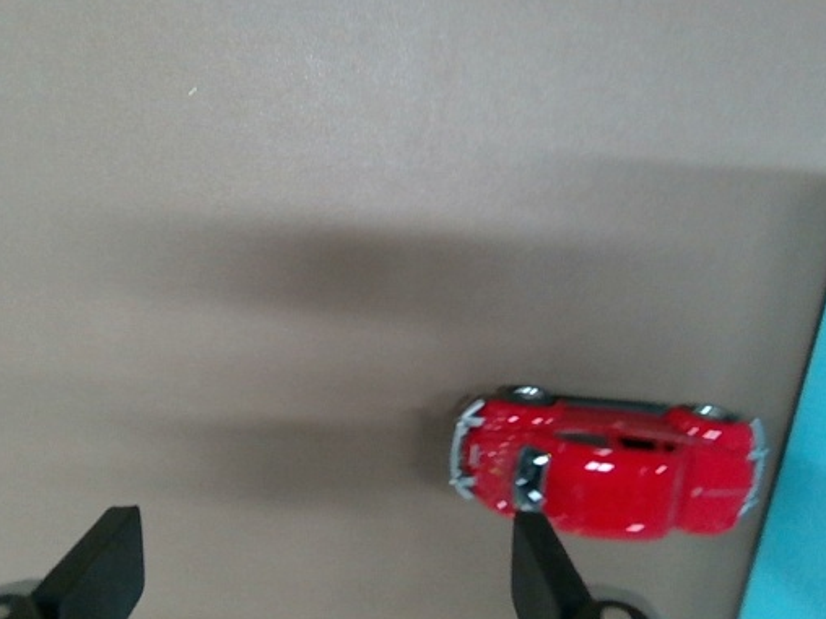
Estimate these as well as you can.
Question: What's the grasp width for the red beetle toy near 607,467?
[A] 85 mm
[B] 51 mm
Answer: B

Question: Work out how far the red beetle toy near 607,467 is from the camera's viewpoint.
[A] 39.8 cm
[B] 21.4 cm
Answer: B

